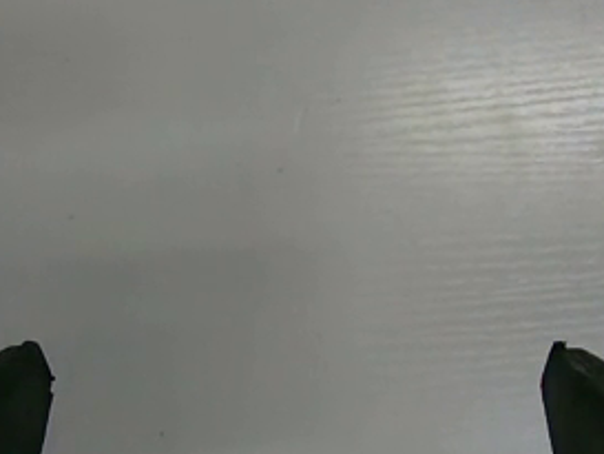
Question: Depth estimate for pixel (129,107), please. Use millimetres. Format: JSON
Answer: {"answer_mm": 268}

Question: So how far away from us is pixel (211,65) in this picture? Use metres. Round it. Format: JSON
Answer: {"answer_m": 0.27}

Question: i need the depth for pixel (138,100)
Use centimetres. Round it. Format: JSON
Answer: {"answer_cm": 27}

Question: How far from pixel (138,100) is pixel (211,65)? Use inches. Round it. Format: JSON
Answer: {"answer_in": 1}

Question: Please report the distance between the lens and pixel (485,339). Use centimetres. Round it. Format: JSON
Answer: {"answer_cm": 28}

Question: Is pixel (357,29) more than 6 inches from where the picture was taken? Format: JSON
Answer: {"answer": true}

